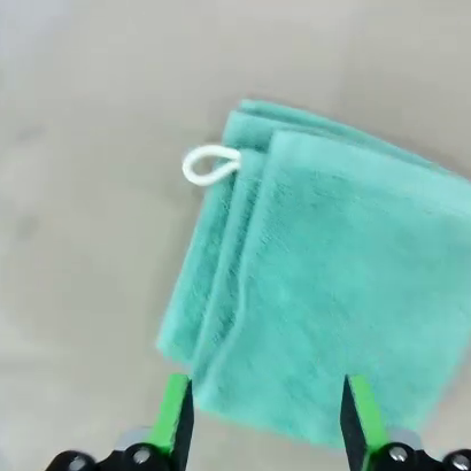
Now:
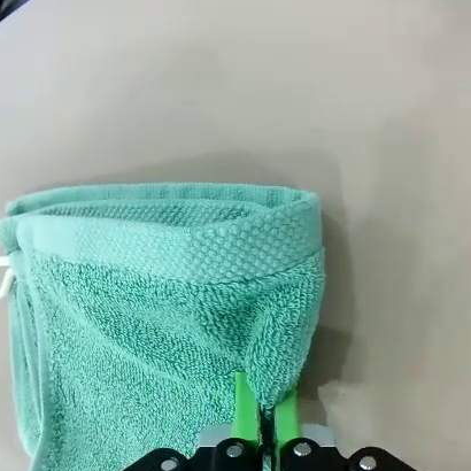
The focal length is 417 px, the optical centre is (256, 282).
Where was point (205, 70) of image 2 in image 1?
[452, 92]
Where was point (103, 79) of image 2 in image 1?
[369, 50]
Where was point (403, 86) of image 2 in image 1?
out of view
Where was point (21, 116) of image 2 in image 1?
[257, 28]
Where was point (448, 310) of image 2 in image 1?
out of view
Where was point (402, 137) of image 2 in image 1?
out of view
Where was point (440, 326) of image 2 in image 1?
out of view
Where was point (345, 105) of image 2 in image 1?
out of view
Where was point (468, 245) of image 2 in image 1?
out of view
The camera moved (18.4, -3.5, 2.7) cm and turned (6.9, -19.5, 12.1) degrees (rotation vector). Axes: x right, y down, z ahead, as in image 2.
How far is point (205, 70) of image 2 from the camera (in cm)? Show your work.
In image 1: (452, 92)
Lens distortion: too large to triangulate
Estimated depth ~ 15.5 cm
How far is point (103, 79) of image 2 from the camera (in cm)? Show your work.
In image 1: (369, 50)
Lens distortion: too large to triangulate
Estimated depth ~ 17.5 cm
